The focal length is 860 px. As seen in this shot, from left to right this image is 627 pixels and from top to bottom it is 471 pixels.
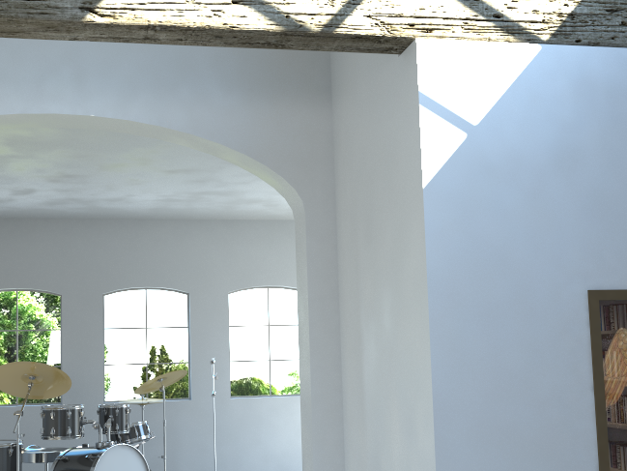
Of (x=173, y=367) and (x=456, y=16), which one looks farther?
(x=173, y=367)

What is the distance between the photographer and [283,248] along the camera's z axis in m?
9.81

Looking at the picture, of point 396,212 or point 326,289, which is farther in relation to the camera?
point 326,289

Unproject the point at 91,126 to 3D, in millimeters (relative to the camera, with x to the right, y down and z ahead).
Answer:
(-1186, -582, 4550)

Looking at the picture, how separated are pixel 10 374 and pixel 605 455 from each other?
15.6 feet

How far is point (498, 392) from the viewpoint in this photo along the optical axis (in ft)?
10.8

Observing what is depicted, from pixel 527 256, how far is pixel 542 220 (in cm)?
16

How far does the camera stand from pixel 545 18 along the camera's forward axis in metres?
3.60

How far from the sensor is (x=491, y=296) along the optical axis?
335 centimetres

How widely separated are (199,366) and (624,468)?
6523 millimetres

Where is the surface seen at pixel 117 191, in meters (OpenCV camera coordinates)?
(-1.82, -0.41, 7.90)

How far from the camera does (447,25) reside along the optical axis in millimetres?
3503

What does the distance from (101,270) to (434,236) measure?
6.59m

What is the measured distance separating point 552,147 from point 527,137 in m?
0.11

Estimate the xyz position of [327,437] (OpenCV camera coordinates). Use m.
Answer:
(0.07, 1.05, 4.40)

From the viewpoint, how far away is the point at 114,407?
7203 millimetres

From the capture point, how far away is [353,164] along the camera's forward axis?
428cm

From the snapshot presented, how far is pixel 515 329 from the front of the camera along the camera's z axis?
3.36 metres

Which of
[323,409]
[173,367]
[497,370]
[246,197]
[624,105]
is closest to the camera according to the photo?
[497,370]

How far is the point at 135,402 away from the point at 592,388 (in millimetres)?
5586

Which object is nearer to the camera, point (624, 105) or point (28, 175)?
point (624, 105)

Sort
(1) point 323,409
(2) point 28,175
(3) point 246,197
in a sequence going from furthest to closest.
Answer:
(3) point 246,197
(2) point 28,175
(1) point 323,409

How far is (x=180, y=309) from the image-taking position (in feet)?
31.3
